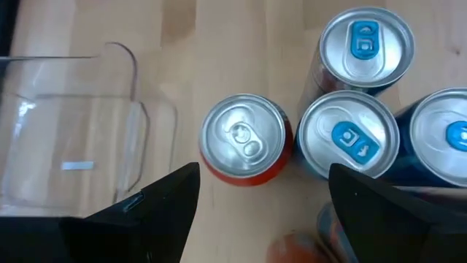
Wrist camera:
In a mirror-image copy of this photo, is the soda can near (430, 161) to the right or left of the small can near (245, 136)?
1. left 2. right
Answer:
1. left
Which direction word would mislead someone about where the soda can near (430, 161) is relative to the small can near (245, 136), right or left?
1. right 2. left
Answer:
2. left
